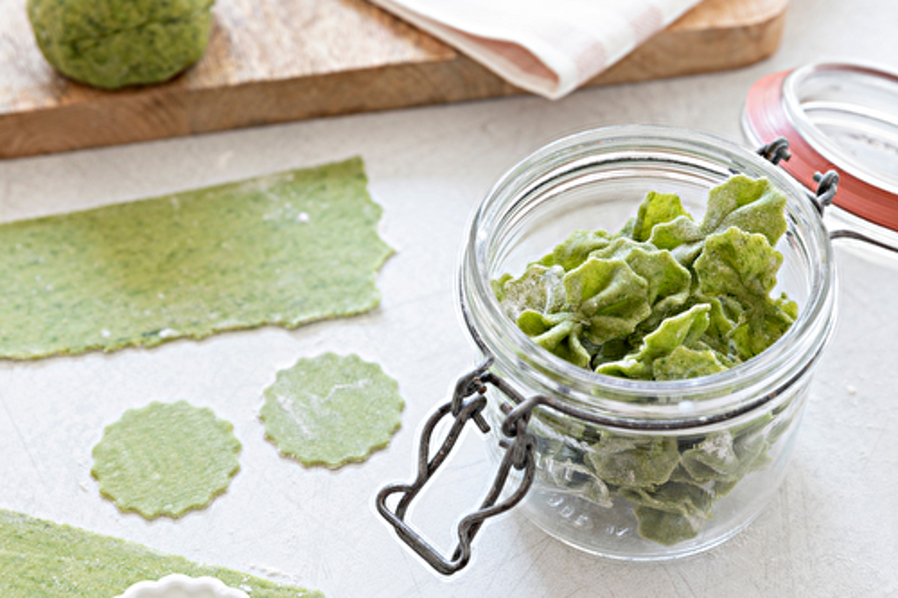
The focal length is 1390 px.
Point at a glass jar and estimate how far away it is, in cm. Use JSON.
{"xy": [607, 421], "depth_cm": 36.8}
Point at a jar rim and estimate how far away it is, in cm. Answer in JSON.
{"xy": [618, 388], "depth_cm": 36.0}
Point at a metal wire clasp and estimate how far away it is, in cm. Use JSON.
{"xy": [428, 466], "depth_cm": 37.4}
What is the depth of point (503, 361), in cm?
38.1
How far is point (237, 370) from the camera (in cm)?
48.2
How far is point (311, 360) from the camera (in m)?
0.484
